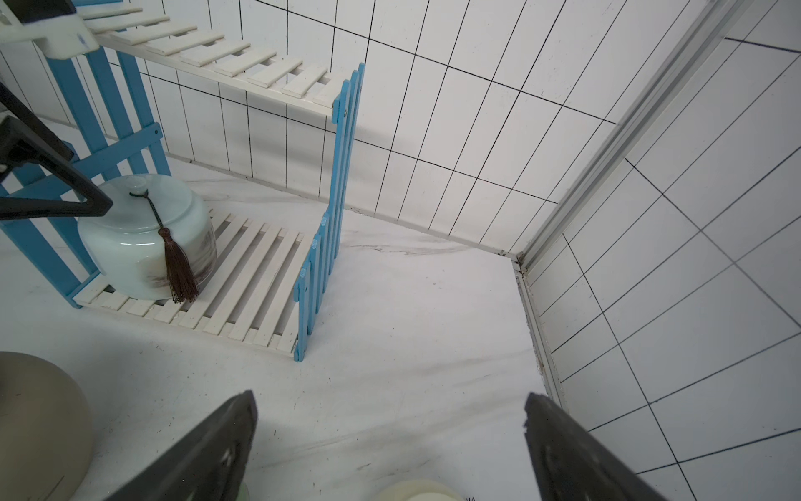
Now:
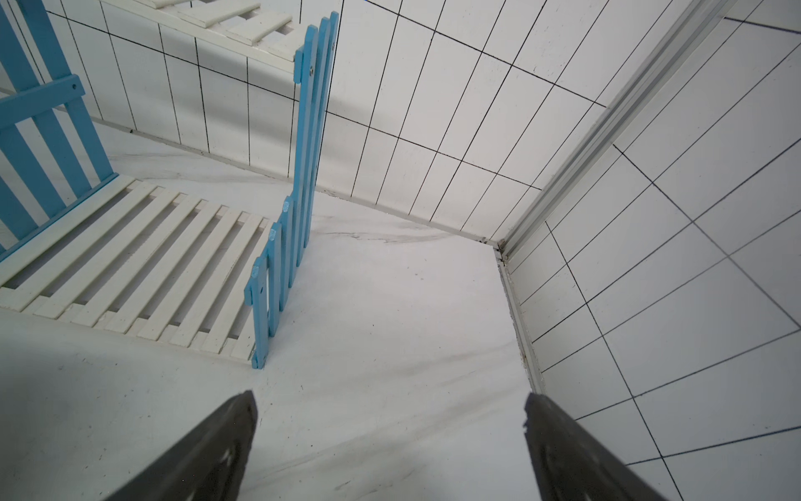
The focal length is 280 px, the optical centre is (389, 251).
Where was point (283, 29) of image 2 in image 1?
[322, 79]
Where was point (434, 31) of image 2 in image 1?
[447, 66]
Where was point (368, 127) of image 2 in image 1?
[390, 150]
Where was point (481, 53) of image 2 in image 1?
[490, 82]
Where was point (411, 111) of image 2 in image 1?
[428, 135]
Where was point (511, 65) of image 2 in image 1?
[519, 91]
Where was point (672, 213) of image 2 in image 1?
[681, 223]
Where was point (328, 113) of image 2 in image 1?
[354, 140]
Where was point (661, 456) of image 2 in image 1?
[677, 462]
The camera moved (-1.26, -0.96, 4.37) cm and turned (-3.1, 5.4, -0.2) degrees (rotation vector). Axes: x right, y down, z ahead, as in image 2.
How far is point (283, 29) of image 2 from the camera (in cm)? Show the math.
In image 1: (322, 79)
Lens distortion: small, but non-square pixels can throw off triangulation
Estimated depth ≈ 26.1 cm
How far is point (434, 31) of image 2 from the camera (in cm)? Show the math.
In image 1: (447, 66)
Lens distortion: small, but non-square pixels can throw off triangulation
Estimated depth ≈ 41.3 cm
